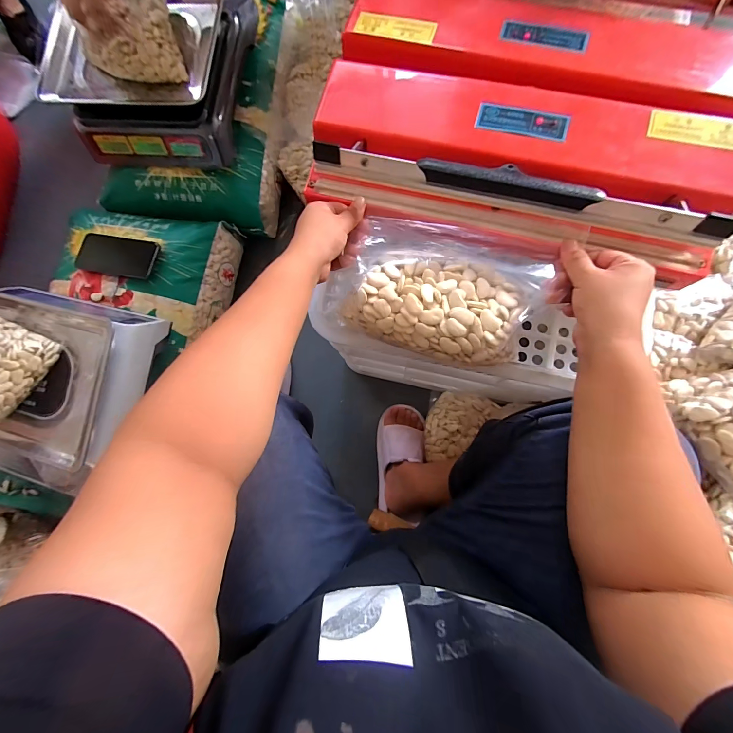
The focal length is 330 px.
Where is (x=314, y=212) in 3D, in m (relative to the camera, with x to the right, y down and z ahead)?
(-0.054, -0.160, 0.338)

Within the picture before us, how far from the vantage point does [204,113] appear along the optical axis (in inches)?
24.05

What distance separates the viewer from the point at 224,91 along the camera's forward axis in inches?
25.33

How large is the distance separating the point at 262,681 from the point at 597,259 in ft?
1.351

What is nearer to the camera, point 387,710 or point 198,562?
point 387,710

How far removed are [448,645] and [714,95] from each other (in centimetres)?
55.1

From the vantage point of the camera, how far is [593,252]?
0.317 meters

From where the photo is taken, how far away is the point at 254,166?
71.1cm

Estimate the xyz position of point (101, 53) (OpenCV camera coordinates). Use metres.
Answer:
(-0.451, -0.532, 0.555)

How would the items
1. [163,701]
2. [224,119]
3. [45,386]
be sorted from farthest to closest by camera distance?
1. [224,119]
2. [45,386]
3. [163,701]

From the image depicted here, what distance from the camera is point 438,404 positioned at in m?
0.657

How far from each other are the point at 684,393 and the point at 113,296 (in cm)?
91.8

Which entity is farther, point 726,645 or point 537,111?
point 537,111

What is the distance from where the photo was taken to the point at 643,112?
323mm

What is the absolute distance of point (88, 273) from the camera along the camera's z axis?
0.658 m

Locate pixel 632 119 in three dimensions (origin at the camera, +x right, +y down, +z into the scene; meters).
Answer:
(0.265, -0.246, 0.324)

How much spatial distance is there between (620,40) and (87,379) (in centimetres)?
81.6

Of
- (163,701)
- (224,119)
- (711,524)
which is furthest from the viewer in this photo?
(224,119)

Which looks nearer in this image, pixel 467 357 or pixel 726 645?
pixel 726 645

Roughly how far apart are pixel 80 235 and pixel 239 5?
0.559 m

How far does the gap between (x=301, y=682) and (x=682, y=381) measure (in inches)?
18.85

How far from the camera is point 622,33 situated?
342mm

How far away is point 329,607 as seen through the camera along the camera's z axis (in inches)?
8.23
